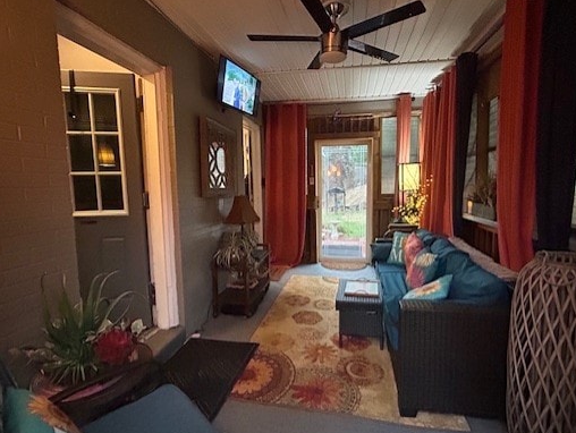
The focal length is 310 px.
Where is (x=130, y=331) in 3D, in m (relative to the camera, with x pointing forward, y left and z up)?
(1.55, 0.75, -0.55)

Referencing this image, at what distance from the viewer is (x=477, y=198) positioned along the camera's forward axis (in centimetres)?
285

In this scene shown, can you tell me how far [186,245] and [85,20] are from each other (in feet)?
5.48

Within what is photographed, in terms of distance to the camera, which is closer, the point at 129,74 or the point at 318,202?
the point at 129,74

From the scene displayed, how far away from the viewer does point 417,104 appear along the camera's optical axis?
4.57 m

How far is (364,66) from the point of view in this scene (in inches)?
127

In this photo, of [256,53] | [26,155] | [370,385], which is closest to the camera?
[26,155]

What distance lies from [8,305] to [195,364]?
1.30 m

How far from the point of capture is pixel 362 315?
2410 mm

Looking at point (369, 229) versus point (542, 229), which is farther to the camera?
point (369, 229)

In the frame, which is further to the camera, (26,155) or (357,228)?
(357,228)

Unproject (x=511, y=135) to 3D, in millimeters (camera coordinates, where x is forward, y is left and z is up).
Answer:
(1846, -1404, 507)

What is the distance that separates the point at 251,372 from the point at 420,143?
12.3 ft

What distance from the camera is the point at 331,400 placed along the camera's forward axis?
1.91 m

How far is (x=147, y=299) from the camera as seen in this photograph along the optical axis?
106 inches

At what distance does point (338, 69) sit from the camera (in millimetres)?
3351

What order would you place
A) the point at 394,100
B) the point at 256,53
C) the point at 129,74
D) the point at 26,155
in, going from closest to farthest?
1. the point at 26,155
2. the point at 129,74
3. the point at 256,53
4. the point at 394,100

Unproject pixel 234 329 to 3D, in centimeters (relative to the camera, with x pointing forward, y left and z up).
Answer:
(292, 48, -104)

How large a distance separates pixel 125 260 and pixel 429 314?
232 centimetres

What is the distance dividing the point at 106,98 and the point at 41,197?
1.37m

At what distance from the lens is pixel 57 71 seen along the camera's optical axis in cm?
161

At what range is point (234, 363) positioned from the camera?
92.0 inches

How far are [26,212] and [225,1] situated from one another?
178 centimetres
